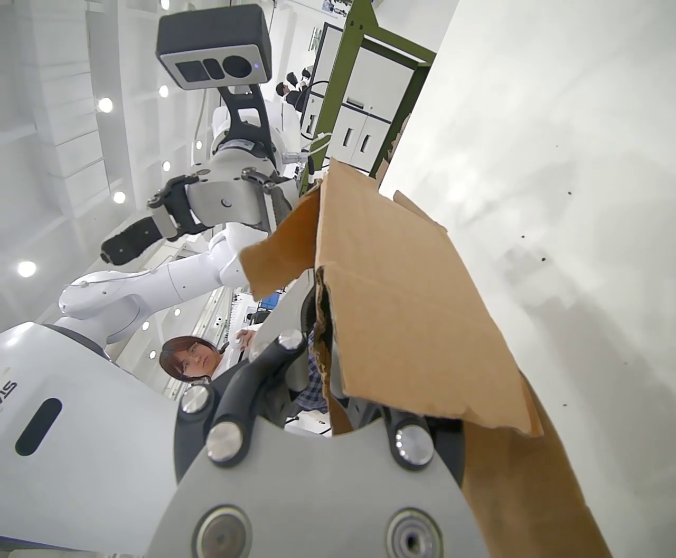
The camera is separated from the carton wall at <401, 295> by 9 centimetres.
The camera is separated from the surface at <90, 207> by 365 centimetres.
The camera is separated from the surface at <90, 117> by 330 centimetres.
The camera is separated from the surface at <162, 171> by 478 centimetres.
